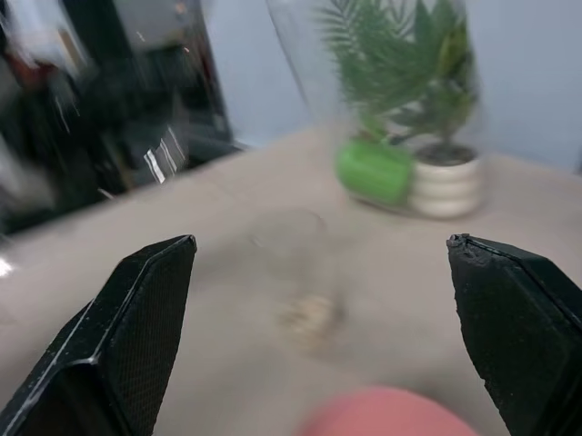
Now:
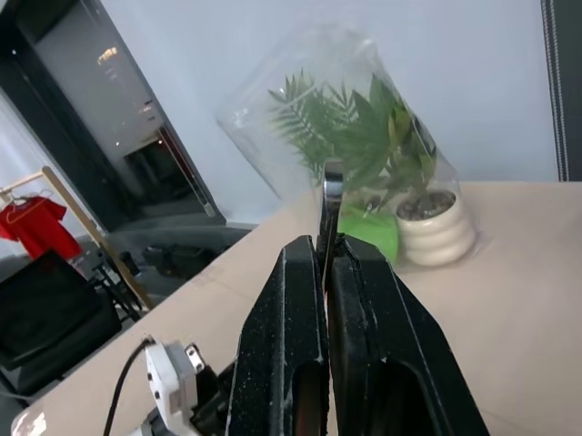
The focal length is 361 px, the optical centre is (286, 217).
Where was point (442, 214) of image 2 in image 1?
[458, 166]
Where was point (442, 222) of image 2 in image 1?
[456, 173]
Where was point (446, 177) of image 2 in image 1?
[478, 128]
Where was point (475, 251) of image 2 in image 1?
[476, 214]
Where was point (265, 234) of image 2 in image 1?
[270, 152]
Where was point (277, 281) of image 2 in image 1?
on the gripper
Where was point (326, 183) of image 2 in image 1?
moved
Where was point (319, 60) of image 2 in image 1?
out of view
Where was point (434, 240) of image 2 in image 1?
[441, 189]
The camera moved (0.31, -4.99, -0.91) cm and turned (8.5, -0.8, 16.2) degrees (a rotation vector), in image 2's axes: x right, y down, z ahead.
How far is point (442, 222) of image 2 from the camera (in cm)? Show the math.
Match in image 1: (456, 173)
Lens distortion: small
Without the rotation = (456, 173) rotated by (-8.5, 0.8, -16.2) degrees = (448, 180)
Parallax in y = 180 - 222 = -42 px
Pixels from centre = 180 - 217 = -37 px
Depth = (focal length * move down - pixels from centre * move ahead) / parallax = (361 * (-4.99) - (-37) * (-0.91)) / (-42) = (-1801.39 - 33.67) / (-42) = -1835.06 / (-42) = 43.7 cm
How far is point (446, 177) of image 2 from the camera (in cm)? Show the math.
Match in image 1: (478, 128)
Lens distortion: small
Without the rotation = (478, 128) rotated by (-8.5, 0.8, -16.2) degrees = (453, 133)
Parallax in y = 133 - 177 = -44 px
Pixels from centre = 133 - 217 = -84 px
Depth = (focal length * move down - pixels from centre * move ahead) / parallax = (361 * (-4.99) - (-84) * (-0.91)) / (-44) = (-1801.39 - 76.44) / (-44) = -1877.83 / (-44) = 42.7 cm
